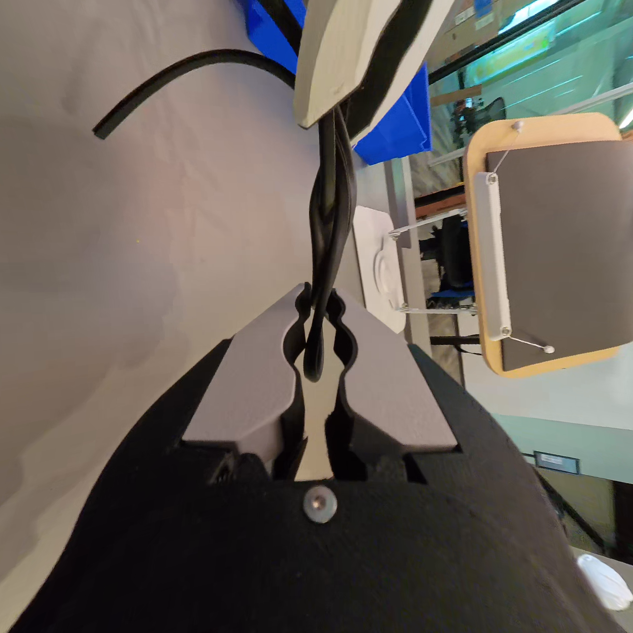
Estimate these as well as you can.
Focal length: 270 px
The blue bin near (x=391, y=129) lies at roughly 38 cm from the camera.
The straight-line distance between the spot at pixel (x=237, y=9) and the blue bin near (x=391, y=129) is 22 cm.
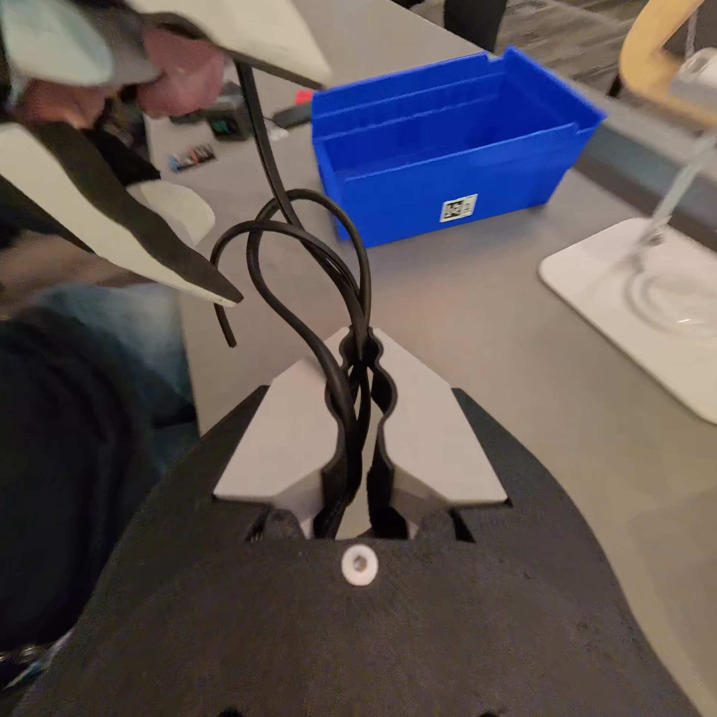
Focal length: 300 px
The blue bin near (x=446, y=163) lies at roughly 31 cm from the camera.
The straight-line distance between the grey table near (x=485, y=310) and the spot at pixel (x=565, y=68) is 273 cm.
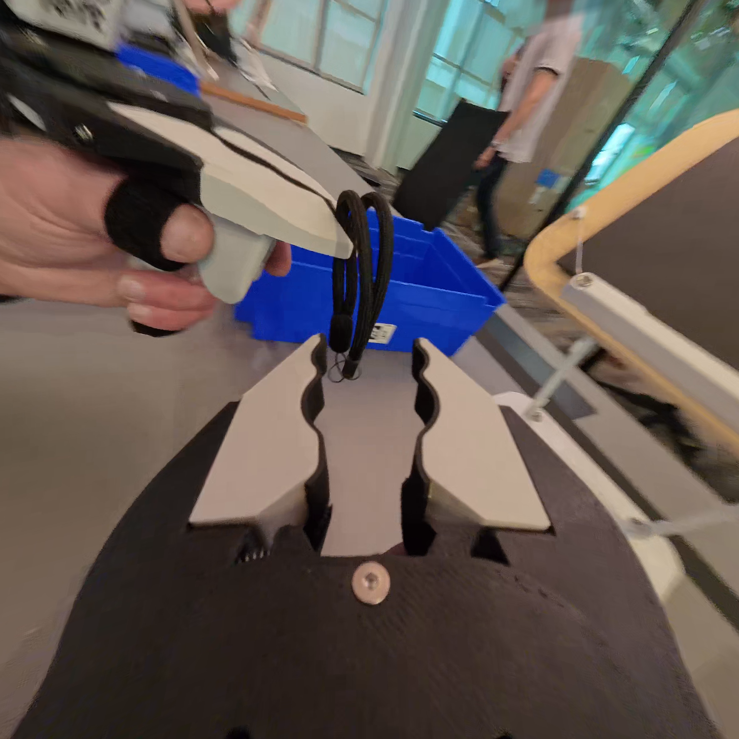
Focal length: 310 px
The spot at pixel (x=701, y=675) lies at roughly 23 cm from the camera.
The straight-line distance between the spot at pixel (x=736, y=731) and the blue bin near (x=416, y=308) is 40 cm.
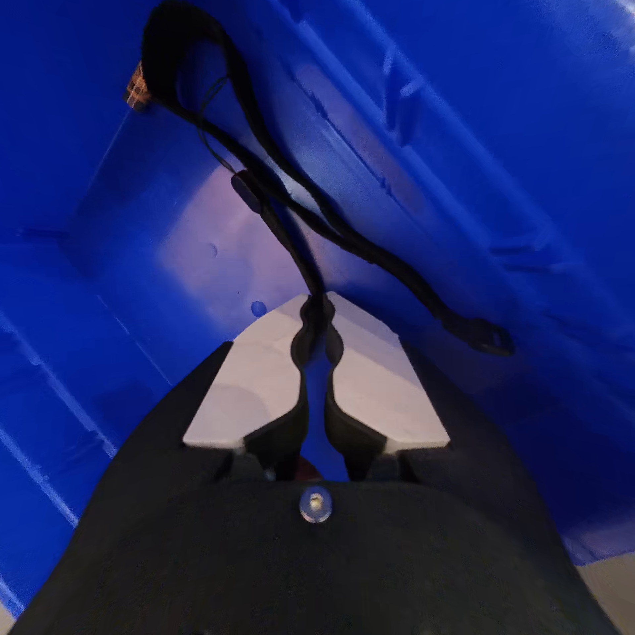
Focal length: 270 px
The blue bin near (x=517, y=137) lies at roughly 4 cm from the camera.
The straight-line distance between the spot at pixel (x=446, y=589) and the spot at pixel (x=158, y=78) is 20 cm.
